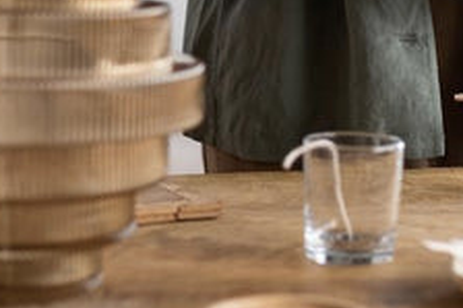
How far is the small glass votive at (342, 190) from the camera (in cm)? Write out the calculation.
Opposite edges: (342, 132), (342, 265)
Actual size ~ 10.0 cm
Size in pixels = 265 - 132 = 133 px
Focal length ~ 1200 px
Depth = focal length * actual size / size in pixels = 1200 * 10.0 / 133 = 90.2 cm
